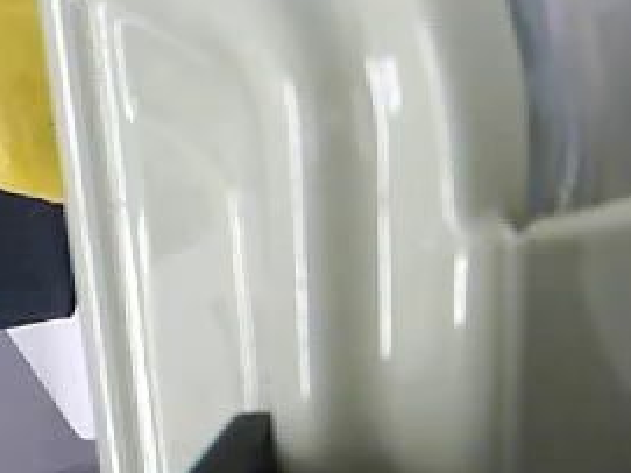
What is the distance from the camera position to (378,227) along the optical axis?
0.090 metres

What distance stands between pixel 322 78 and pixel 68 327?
40.1cm

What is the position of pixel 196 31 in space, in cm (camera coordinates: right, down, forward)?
(-1.1, -1.9, 10.8)

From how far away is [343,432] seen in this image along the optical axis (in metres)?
0.099

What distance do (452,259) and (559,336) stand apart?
11 mm

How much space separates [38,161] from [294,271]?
0.227m

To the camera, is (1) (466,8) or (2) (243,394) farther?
(2) (243,394)

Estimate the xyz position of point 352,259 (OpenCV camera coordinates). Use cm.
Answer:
(0.3, 0.2, 9.3)

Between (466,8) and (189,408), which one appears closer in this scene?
(466,8)

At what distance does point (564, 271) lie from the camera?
8.4cm

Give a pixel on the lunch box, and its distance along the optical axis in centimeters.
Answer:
(413, 196), 8.6 centimeters

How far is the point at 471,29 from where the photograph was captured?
8.1 centimetres

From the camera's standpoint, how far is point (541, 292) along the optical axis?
0.276 ft

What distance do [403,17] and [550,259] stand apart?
2.1cm

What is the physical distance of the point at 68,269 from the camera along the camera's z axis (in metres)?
0.428

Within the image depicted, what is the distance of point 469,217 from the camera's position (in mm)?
83

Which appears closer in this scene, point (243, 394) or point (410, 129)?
point (410, 129)

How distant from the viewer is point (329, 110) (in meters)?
0.090
